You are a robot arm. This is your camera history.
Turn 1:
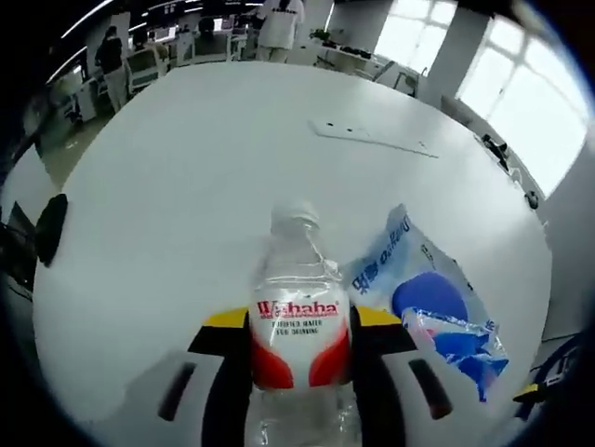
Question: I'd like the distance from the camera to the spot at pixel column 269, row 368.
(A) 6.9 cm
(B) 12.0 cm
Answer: A

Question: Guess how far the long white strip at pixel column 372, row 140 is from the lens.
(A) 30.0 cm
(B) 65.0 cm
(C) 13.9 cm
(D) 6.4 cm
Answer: A

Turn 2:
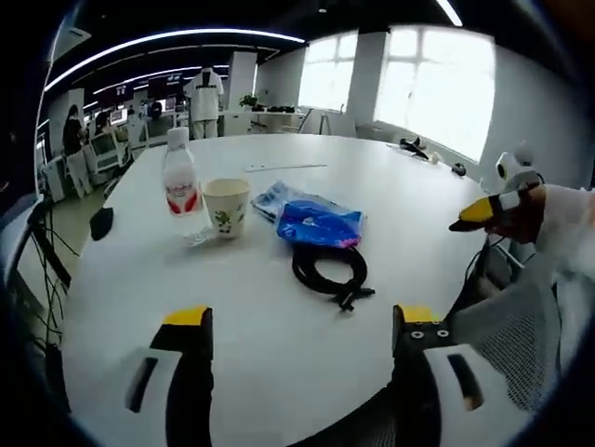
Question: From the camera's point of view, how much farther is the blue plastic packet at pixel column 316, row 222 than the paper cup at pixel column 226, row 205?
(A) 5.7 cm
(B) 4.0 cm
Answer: A

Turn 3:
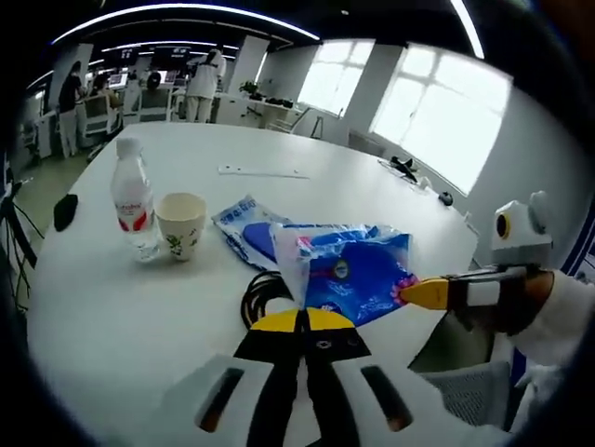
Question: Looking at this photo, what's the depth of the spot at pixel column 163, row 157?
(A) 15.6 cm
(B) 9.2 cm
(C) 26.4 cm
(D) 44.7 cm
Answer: D

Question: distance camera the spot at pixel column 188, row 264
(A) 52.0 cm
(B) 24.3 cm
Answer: B

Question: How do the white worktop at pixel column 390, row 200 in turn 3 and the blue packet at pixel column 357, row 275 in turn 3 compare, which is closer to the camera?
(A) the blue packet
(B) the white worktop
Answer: A

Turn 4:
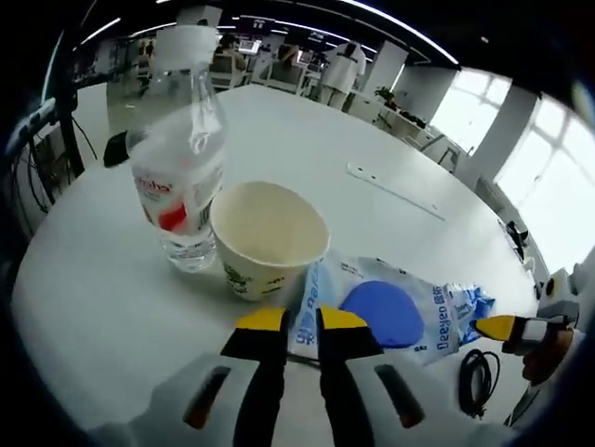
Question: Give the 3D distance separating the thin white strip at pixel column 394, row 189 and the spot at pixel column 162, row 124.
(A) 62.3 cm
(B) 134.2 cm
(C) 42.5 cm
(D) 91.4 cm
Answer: C

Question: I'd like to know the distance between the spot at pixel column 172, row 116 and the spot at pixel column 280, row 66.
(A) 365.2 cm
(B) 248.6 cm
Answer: B

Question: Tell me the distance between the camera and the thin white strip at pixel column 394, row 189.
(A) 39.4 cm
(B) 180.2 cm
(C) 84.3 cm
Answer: A

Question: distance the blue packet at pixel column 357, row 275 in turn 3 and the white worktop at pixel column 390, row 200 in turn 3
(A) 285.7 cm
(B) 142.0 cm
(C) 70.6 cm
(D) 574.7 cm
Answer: C

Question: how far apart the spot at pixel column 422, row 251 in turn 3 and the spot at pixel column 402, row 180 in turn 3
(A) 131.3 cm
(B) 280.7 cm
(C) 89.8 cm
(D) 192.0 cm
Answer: C

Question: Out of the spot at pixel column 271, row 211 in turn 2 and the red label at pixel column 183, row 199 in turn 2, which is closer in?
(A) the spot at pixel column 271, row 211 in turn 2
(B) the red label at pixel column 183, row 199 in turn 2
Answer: B

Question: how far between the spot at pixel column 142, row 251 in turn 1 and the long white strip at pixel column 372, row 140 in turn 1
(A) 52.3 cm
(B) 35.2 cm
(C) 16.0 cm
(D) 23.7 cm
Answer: B

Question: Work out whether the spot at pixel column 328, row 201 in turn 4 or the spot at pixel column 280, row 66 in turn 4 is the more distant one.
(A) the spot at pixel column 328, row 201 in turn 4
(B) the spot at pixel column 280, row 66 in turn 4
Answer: B

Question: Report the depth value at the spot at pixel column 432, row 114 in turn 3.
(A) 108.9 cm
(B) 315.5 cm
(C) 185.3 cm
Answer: C

